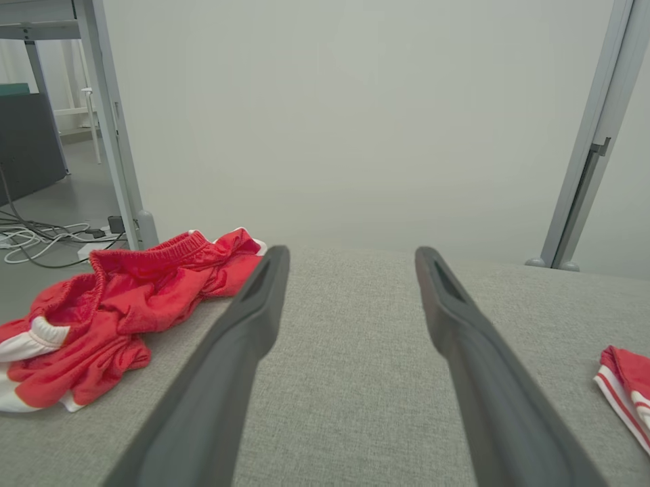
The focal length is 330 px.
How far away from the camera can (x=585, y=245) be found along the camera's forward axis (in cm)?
63.1

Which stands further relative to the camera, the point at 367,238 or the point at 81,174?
the point at 81,174

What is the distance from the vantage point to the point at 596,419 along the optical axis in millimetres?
203

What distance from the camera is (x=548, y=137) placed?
1.860 ft

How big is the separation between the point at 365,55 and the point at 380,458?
0.633 meters

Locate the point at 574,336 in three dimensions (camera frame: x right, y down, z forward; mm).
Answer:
(225, 85, 274)

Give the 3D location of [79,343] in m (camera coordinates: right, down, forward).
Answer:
(-0.176, 0.072, 0.252)

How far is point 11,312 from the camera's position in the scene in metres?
0.991

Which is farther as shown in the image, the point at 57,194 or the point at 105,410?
the point at 57,194

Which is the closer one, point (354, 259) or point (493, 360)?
point (493, 360)

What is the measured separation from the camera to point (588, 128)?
1.780ft

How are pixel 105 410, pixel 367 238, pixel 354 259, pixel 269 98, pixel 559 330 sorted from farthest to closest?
1. pixel 367 238
2. pixel 269 98
3. pixel 354 259
4. pixel 559 330
5. pixel 105 410

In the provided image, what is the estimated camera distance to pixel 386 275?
1.251ft

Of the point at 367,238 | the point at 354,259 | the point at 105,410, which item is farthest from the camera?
the point at 367,238

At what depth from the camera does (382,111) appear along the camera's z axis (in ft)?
2.092

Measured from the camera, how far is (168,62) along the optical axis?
0.722m

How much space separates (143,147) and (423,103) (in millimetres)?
671

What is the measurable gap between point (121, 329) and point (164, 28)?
27.26 inches

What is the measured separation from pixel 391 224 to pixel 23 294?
3.733 feet

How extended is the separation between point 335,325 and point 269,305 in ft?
0.755

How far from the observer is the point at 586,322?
0.957ft

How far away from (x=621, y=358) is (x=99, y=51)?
110.8 cm

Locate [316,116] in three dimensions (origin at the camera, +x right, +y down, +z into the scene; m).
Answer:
(-0.017, -0.263, 0.680)
